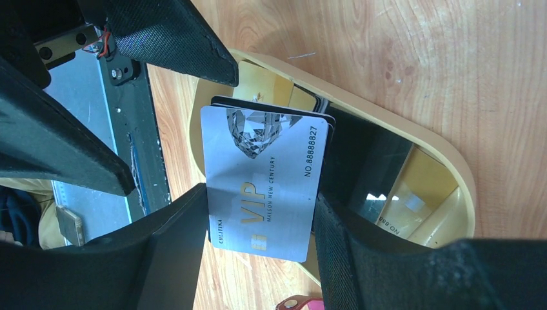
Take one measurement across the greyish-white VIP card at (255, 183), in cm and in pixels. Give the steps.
Physical span ≈ 5.2 cm
Edges: (206, 178), (316, 190)
Span in pixels = √((316 - 206)² + (190 - 178)²) = 111 px
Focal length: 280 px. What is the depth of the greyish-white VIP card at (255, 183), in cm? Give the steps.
Distance from the camera = focal length × physical span / span in pixels = 280 × 5.2 / 111 = 13.1 cm
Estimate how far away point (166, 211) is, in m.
0.10
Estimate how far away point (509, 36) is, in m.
0.13
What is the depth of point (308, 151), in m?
0.12
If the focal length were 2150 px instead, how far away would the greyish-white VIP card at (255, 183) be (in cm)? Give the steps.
Distance from the camera = focal length × physical span / span in pixels = 2150 × 5.2 / 111 = 100.7 cm
